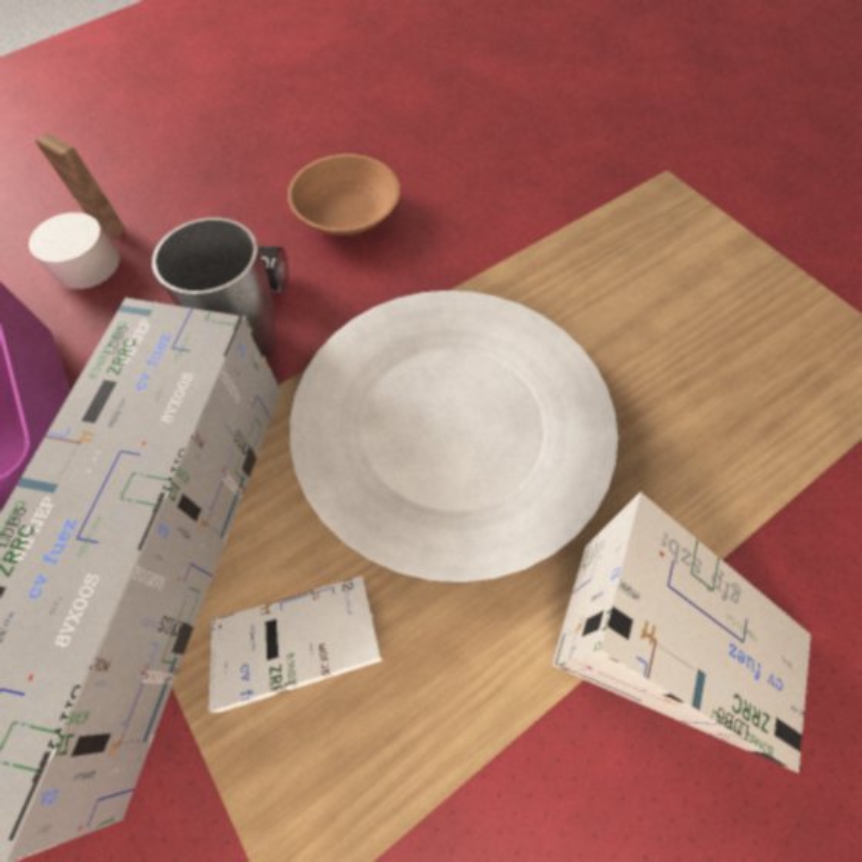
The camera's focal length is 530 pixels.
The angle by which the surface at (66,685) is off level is 0 deg.
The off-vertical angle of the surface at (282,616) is 68 deg.
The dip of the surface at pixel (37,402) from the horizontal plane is 90 deg.
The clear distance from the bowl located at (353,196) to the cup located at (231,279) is 7.8 cm.
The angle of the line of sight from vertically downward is 27 deg.
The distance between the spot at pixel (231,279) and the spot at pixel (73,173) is 14.5 cm.
